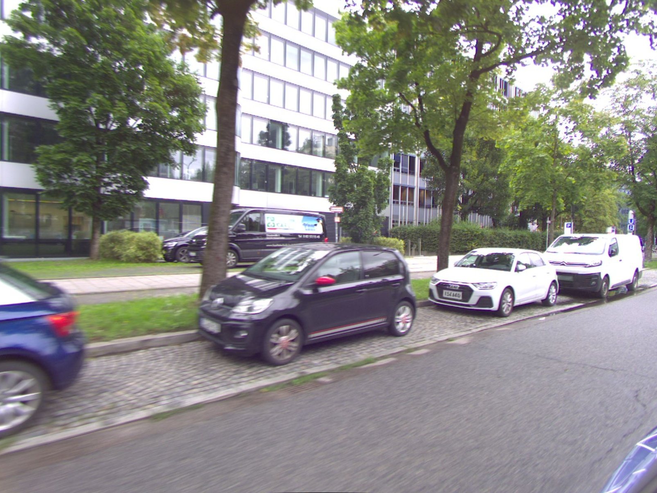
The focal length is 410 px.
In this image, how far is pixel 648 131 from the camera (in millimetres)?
26129

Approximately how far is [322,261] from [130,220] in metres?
20.6

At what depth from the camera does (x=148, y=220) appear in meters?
23.9

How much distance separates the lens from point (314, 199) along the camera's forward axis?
110 feet

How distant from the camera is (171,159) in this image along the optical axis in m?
18.8

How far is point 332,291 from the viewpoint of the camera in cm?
556

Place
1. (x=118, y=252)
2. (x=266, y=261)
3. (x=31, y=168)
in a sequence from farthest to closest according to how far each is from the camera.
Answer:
1. (x=31, y=168)
2. (x=118, y=252)
3. (x=266, y=261)

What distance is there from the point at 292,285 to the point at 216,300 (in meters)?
1.08

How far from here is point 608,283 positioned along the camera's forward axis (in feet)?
40.2

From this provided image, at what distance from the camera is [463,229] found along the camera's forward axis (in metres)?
33.2

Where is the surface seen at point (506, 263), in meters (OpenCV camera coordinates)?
(4.04, 0.36, 9.33)

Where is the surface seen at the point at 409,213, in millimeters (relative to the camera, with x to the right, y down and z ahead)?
(8323, -3213, 41990)

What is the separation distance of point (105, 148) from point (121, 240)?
3816 mm

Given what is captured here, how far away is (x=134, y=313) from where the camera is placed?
654cm

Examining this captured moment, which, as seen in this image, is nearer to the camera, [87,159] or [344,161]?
[87,159]

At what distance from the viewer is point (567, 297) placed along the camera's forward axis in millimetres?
11785

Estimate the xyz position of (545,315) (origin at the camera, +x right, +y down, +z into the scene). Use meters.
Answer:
(5.35, 1.64, 10.13)

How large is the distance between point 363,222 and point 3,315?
24.2 metres

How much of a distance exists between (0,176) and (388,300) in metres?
21.1

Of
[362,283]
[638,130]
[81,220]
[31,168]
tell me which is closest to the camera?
[362,283]

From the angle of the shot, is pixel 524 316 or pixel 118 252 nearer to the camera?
pixel 524 316

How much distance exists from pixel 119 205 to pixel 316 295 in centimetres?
1735
